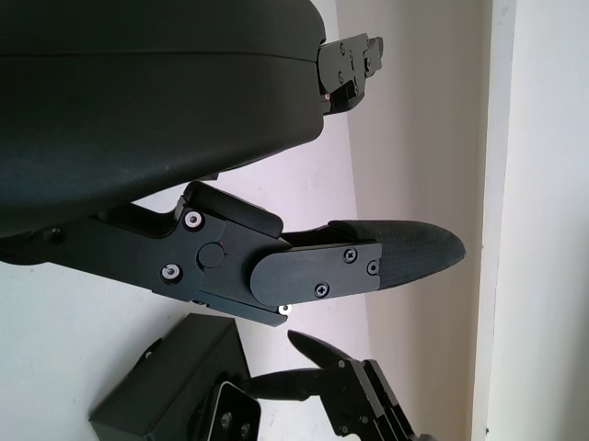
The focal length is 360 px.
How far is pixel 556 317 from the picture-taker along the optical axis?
1.350 feet

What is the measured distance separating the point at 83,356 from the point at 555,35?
1.325 feet

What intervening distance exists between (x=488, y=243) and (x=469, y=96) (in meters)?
0.15

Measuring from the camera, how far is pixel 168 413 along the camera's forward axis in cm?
13.5

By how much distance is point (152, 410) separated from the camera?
13.4 cm

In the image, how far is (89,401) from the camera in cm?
13.7

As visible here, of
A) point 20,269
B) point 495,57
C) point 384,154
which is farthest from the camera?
point 384,154

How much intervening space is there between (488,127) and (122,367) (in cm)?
32.9

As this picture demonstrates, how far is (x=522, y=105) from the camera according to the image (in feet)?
1.08

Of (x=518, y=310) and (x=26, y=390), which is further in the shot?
(x=518, y=310)

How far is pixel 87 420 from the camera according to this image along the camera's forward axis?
13.6cm

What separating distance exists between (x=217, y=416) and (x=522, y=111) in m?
0.35

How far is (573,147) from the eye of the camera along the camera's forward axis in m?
0.34

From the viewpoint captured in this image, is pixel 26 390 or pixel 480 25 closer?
pixel 26 390

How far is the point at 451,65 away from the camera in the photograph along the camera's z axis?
331 mm

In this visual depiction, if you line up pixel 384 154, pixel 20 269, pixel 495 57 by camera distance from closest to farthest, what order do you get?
pixel 20 269 → pixel 495 57 → pixel 384 154

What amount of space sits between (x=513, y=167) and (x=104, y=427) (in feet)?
1.25

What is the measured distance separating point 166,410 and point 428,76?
345 millimetres

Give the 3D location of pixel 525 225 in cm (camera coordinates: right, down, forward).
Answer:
(24.2, 0.7, 37.5)

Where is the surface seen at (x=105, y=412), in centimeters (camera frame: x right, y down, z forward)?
(-7.2, 7.4, 13.6)

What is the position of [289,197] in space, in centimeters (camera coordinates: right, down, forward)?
(-0.4, -1.6, 27.8)

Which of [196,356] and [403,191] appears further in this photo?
[403,191]

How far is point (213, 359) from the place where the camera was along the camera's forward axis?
0.16 meters
